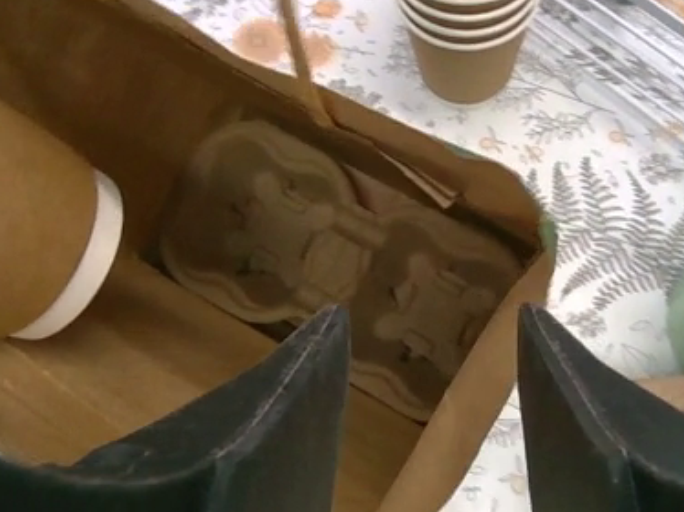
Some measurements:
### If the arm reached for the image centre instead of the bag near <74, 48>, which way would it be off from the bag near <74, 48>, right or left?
right

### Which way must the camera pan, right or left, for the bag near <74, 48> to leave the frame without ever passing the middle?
right

